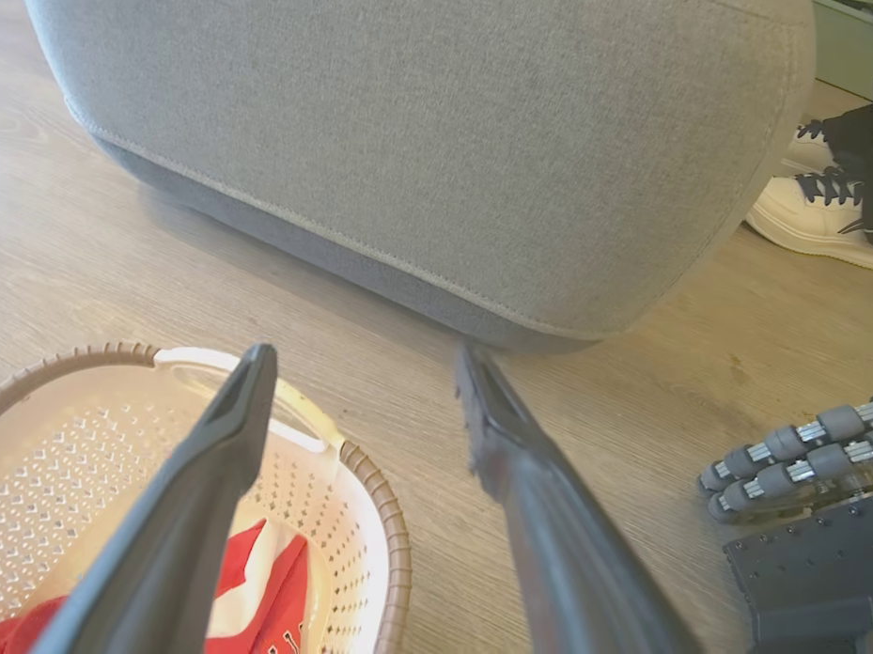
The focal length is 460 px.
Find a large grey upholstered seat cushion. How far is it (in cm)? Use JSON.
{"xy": [420, 137], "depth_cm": 28.5}
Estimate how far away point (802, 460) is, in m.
0.289
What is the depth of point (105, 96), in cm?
37.9
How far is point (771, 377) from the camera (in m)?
0.518
